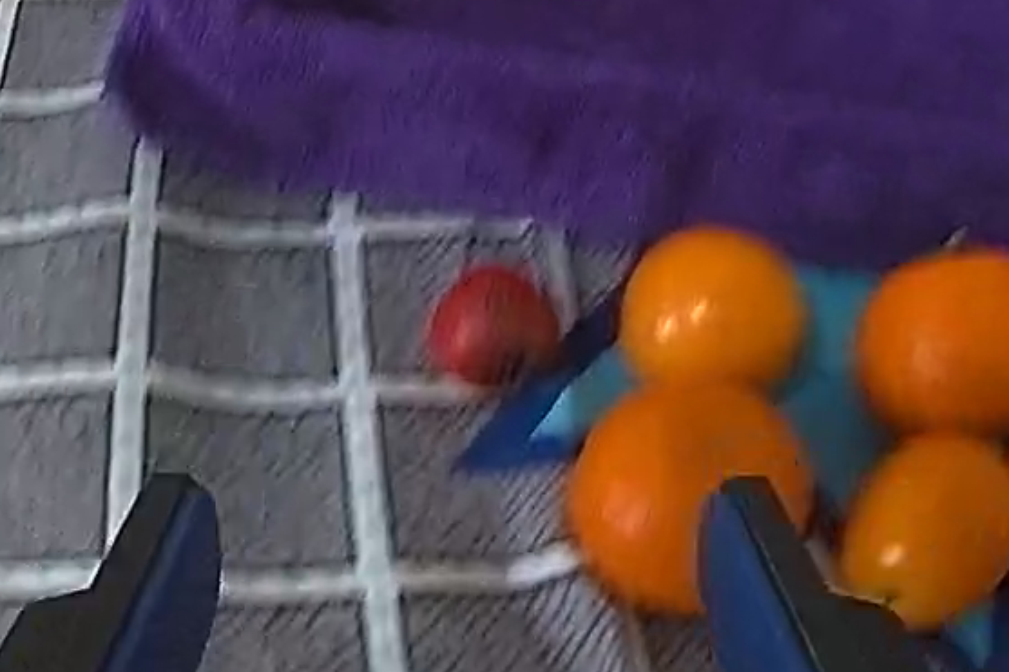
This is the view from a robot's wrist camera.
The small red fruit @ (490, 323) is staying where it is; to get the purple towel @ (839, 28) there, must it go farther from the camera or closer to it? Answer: closer
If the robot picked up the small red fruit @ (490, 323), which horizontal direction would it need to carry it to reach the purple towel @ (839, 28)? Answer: right
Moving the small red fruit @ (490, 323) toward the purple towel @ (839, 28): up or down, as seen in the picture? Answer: up
